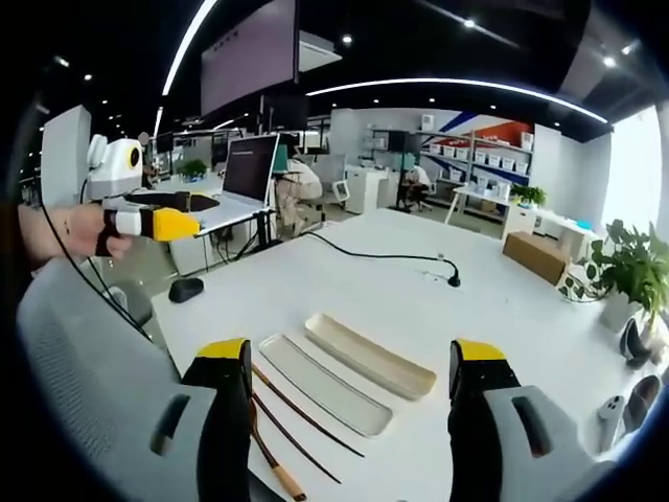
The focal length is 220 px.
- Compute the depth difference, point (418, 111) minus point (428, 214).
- 1.05 m.
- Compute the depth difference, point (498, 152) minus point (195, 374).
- 4.17 m.
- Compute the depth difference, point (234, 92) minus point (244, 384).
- 0.49 m.
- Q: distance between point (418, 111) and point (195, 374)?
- 7.07 m.
